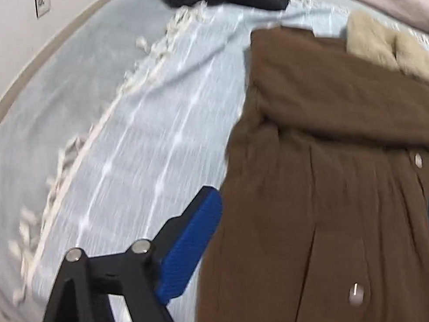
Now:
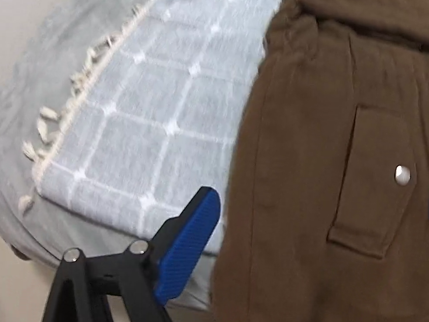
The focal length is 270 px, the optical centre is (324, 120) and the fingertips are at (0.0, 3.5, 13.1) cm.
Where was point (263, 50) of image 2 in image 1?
[223, 167]
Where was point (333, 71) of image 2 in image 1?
[292, 193]
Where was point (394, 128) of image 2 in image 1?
[351, 251]
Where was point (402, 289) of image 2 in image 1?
out of view
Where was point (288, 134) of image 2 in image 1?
[247, 266]
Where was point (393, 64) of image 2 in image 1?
[355, 174]
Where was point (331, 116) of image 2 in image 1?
[288, 244]
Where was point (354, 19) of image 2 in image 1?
[316, 128]
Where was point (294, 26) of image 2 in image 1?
[254, 141]
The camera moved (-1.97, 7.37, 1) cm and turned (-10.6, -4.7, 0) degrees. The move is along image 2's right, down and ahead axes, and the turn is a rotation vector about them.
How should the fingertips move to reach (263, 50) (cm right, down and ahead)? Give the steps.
Same point in image 1: (223, 167)
Lens distortion: too large to triangulate
Estimated depth ≈ 28.7 cm
Right of the camera ≈ -6.8 cm
Down from the camera ≈ -7.7 cm
From the fingertips = (right, down, depth) − fingertips = (-6.8, -7.7, 28.7) − (0.0, 3.5, 13.1) = (-6.8, -11.2, 15.6) cm
Is that point where the fingertips would close? no
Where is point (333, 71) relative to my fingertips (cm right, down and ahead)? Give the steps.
Same point in image 1: (292, 193)
Lens distortion: small
With the camera's turn undone = (292, 193) rotated by (10.6, 4.7, 0) degrees = (315, 141)
Disparity in y = 141 − 71 = 70 px
Pixels from centre = 141 − 120 = 21 px
Depth = (focal length × move down − pixels from centre × move ahead) ÷ disparity = (270 × 7.37 − 21 × 1) ÷ 70 = (1989.9 − 21) ÷ 70 = 1968.9 ÷ 70 = 28.1 cm
Right of the camera = (x − centre x) × depth ÷ focal length = (333 − 324) × 28.1 ÷ 270 = 0.9 cm
Down from the camera = (y − centre y) × depth ÷ focal length = (71 − 120) × 28.1 ÷ 270 = -5.1 cm
From the fingertips = (right, down, depth) − fingertips = (0.9, -5.1, 28.1) − (0.0, 3.5, 13.1) = (0.9, -8.6, 15.0) cm
Is that point where the fingertips would close? no
